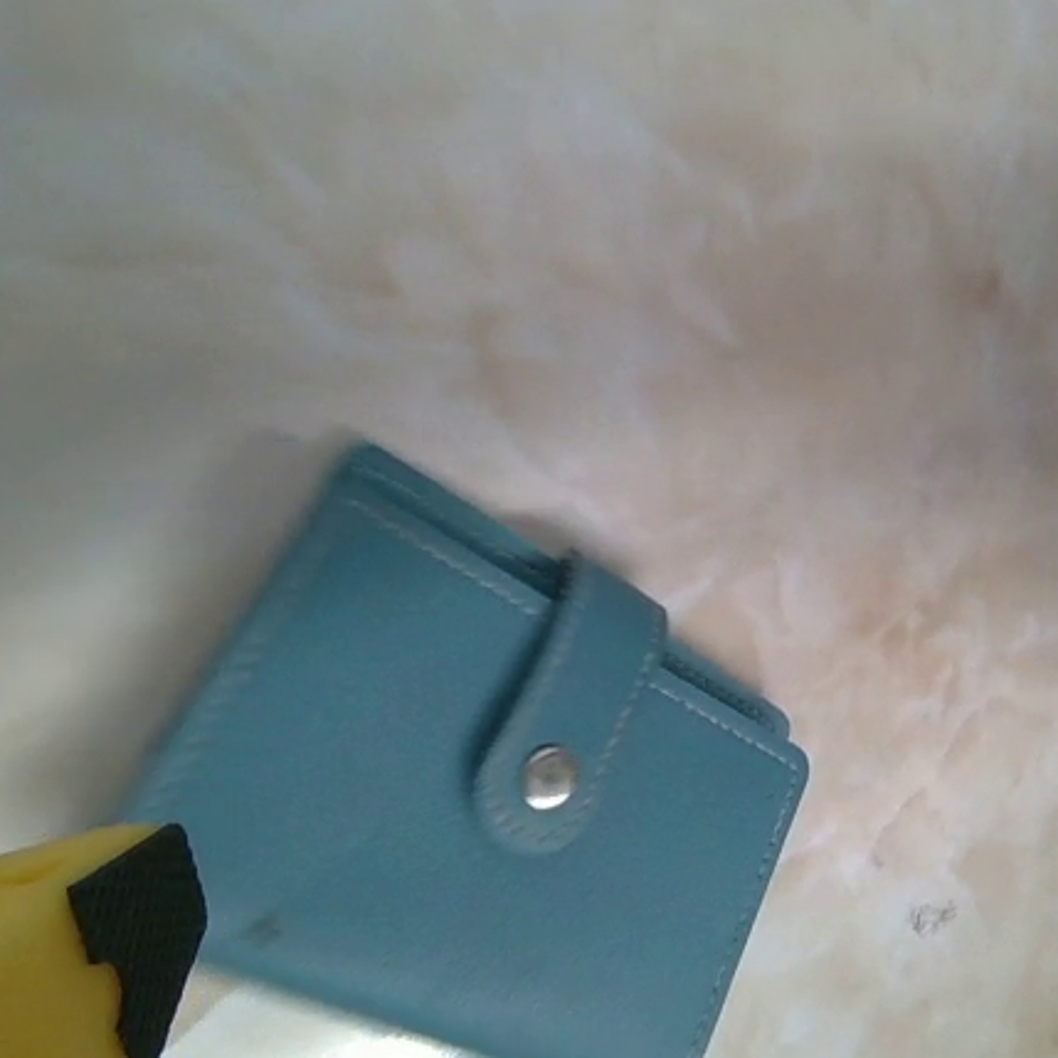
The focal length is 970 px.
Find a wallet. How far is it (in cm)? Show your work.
Position in the image: (484, 815)
Edges: (371, 1014), (604, 569)
Apparent size = √((604 − 371)² + (1014 − 569)²) = 502 px
Real size ≈ 7.7 cm
Distance from the camera = focal length × real size ÷ apparent size = 970 × 7.7 ÷ 502 = 14.9 cm
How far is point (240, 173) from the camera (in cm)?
15.2
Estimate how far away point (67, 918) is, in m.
0.076
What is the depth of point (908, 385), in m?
0.227
